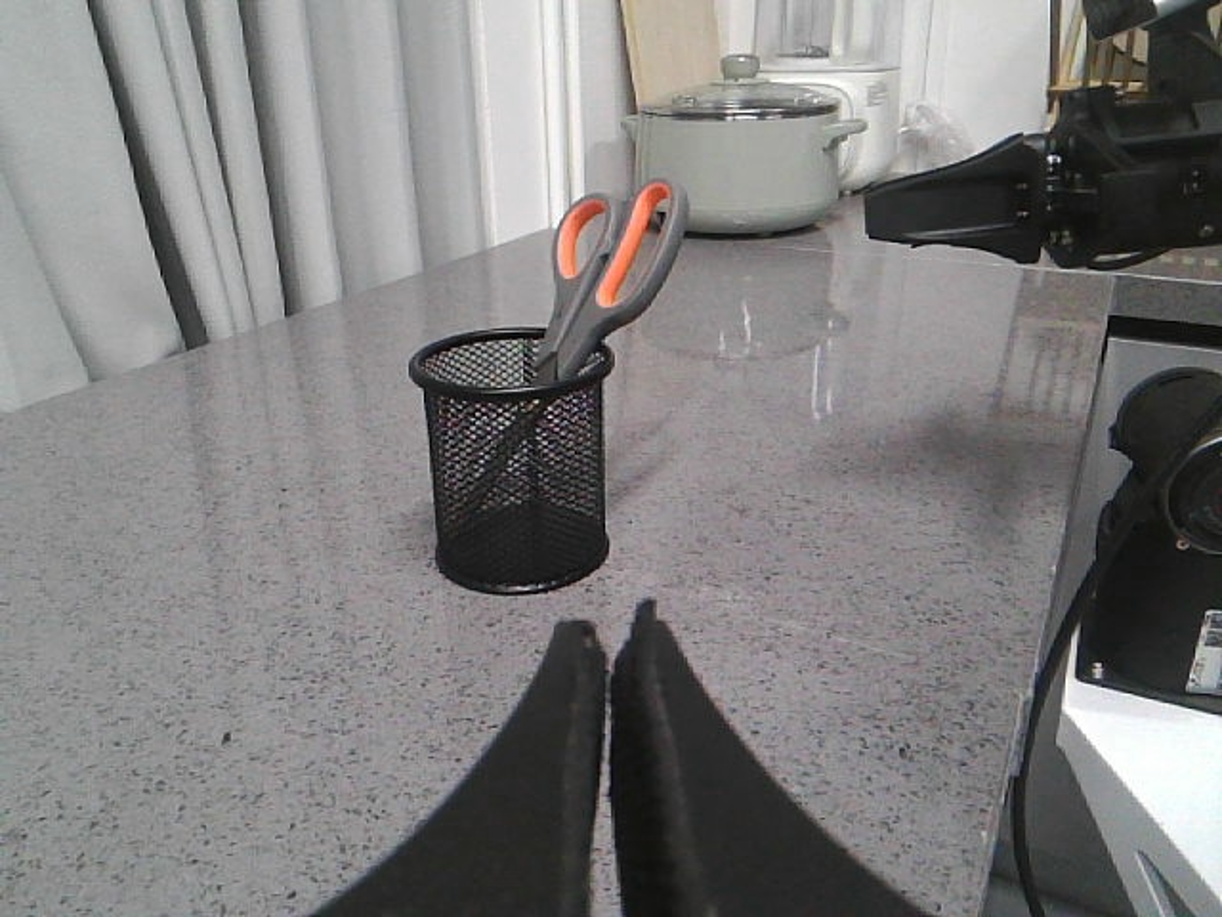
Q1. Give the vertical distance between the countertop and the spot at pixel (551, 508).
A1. 3.6 centimeters

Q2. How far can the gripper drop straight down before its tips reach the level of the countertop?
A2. 15.6 centimeters

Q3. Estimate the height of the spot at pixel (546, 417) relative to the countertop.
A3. 8.1 centimeters

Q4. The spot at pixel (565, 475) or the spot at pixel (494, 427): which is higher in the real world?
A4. The spot at pixel (494, 427)

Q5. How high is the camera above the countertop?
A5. 23.1 centimeters

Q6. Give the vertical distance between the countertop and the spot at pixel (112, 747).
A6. 0.0 centimeters

